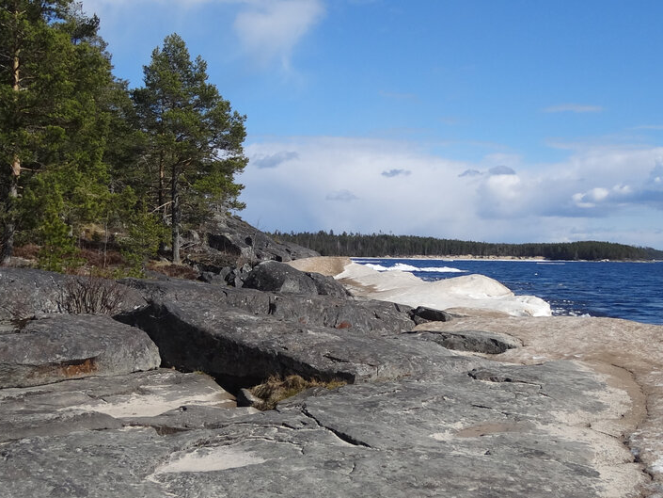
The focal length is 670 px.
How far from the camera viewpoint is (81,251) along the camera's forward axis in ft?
77.4

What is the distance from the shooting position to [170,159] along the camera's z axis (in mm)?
32593

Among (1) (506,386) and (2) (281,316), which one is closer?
(1) (506,386)

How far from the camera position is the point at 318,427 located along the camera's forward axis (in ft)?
24.6

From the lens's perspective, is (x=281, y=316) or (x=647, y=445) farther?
(x=281, y=316)

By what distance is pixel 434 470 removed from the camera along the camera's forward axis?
244 inches

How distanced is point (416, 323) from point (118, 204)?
1225cm

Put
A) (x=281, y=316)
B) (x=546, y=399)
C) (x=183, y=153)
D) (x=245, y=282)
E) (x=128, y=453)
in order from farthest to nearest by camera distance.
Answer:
(x=183, y=153)
(x=245, y=282)
(x=281, y=316)
(x=546, y=399)
(x=128, y=453)

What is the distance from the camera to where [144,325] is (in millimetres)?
11866

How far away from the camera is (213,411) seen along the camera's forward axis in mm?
8492

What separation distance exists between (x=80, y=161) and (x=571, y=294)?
41917 mm

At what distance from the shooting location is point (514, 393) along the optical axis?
947cm

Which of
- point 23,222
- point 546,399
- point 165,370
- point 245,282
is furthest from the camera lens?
point 245,282

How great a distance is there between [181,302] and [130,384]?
260 cm

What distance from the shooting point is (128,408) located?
861 centimetres

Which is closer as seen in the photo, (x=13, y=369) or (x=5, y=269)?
(x=13, y=369)

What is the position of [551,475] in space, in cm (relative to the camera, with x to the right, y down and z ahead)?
(195, 202, 625)

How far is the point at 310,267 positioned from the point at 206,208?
483 inches

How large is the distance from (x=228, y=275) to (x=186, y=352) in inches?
744

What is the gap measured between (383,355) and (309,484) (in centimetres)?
476

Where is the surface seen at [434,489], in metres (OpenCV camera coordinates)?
(0.83, 1.98, 5.69)

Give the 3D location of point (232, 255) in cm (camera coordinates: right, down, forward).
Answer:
(-647, 42, 4319)

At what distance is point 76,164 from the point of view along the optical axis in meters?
21.3
